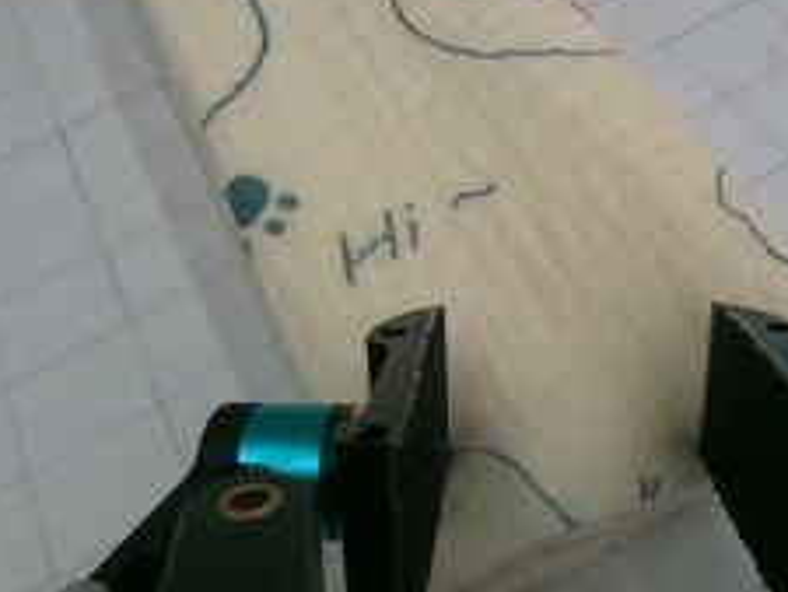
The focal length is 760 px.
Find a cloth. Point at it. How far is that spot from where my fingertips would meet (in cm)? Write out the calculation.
Where the fingertips would meet: pixel (560, 387), depth ≈ 11.2 cm
Cloth: pixel (460, 169), depth ≈ 11.7 cm
Forward = object depth − fingertip depth = 11.7 − 11.2 = 0.5 cm
Right of the fingertips ≈ -1.5 cm
Down from the fingertips ≈ -3.3 cm
Straight-line distance = √(forward² + right² + down²) = √(0.5² + (-1.5)² + (-3.3)²) = 3.7 cm
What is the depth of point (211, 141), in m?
0.142
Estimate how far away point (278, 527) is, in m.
0.063
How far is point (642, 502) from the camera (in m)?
0.107
